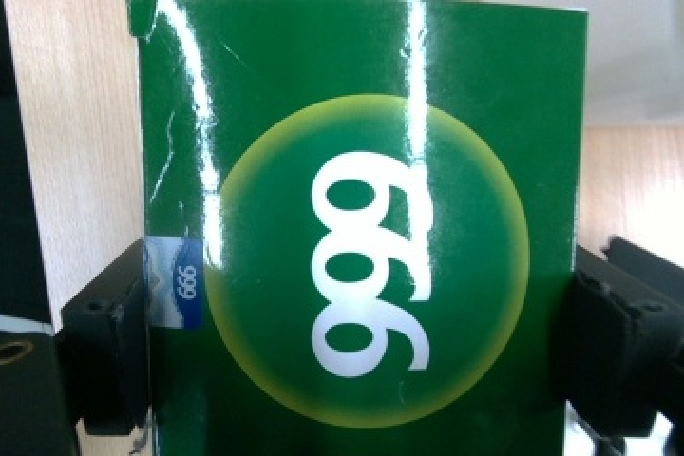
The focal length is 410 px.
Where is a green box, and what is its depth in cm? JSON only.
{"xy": [361, 126], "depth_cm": 6.2}
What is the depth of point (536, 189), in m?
0.064
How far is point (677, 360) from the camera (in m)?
0.061
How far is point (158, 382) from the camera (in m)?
0.067
